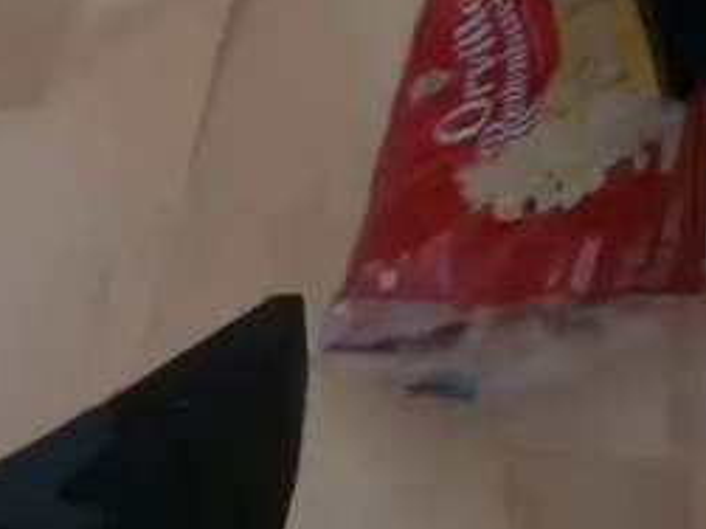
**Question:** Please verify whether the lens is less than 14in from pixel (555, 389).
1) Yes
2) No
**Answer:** 1

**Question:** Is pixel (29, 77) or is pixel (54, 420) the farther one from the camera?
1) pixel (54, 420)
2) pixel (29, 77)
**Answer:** 2

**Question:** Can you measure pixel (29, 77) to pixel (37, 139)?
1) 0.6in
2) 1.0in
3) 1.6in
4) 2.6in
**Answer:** 2

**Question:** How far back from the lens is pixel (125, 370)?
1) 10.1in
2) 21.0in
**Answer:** 1

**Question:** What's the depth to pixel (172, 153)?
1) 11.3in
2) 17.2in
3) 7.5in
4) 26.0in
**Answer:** 1

